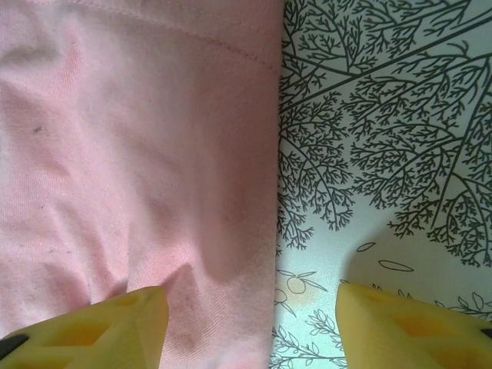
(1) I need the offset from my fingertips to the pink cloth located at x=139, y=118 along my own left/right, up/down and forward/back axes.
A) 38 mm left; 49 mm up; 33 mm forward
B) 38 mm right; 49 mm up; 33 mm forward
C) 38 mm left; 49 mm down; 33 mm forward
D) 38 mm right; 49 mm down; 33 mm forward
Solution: A)
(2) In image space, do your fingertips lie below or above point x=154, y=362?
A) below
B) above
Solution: B)
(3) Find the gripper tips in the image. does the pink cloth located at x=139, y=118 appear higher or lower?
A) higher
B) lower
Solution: A)
